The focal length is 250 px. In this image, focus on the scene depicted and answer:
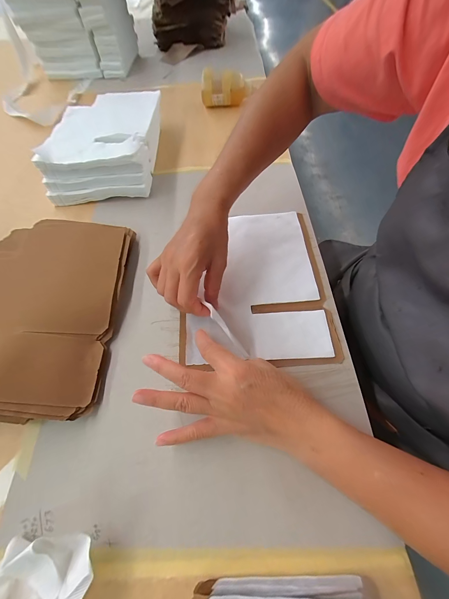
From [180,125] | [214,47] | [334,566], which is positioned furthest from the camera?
[214,47]

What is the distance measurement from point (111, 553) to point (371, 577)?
0.724 ft

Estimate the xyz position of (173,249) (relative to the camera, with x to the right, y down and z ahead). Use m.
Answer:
(-0.058, -0.057, 0.280)

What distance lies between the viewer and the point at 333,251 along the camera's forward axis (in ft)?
1.617

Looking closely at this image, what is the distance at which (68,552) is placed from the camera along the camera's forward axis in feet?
0.667

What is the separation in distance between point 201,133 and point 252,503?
66.3cm

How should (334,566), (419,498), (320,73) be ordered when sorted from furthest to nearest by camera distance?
(320,73) > (334,566) > (419,498)

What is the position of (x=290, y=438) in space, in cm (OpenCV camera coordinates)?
(6.0, 12.6, 22.3)

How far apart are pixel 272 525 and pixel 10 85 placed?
128.9 cm

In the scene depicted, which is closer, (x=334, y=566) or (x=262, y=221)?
(x=334, y=566)

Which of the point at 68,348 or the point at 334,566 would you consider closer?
the point at 334,566

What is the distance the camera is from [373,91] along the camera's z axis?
0.250 m

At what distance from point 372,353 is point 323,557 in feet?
0.715

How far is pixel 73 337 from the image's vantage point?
0.294 m

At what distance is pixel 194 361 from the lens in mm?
299

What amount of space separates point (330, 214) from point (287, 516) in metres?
1.453

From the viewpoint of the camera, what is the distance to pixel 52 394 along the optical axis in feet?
0.858

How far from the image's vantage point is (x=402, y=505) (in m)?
0.185

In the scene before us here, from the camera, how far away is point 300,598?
0.192 meters

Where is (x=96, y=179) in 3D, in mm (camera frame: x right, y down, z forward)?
(-217, -203, 419)

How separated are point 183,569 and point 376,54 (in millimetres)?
490

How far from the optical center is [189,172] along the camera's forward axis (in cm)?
47.6

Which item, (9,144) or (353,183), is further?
(353,183)
